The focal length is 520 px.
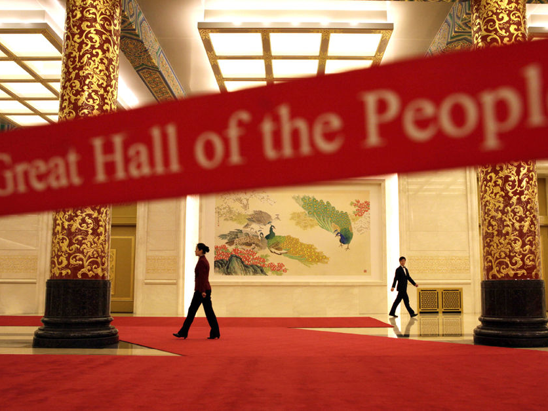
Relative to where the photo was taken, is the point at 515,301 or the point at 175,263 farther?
the point at 175,263

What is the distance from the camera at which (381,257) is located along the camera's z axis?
1220 cm

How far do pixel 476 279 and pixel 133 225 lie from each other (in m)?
8.22

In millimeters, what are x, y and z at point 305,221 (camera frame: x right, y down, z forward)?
(743, 391, 12393)

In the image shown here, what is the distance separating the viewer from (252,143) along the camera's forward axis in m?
0.90

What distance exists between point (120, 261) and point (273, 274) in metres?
3.82

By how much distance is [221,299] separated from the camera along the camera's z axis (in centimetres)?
1204

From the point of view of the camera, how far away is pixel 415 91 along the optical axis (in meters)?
0.87

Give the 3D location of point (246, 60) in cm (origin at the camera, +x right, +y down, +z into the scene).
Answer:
(-48, -248, 894)

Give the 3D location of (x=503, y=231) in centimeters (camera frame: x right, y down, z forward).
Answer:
(261, 30, 586)

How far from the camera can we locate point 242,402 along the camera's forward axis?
9.65 ft

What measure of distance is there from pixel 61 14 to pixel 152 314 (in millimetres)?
6504

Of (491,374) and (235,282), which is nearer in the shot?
(491,374)

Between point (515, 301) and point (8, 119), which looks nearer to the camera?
point (515, 301)

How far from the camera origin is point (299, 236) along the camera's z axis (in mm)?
12341

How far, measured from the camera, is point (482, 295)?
595cm

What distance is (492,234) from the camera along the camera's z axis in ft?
19.5

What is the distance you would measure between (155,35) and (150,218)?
4856 mm

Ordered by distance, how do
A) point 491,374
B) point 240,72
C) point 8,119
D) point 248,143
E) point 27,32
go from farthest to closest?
point 8,119, point 240,72, point 27,32, point 491,374, point 248,143

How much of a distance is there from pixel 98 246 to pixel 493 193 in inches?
178

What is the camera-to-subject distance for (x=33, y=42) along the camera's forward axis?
8181 mm

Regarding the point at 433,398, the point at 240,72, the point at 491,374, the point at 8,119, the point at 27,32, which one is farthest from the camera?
the point at 8,119

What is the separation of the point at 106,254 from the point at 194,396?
10.7 feet
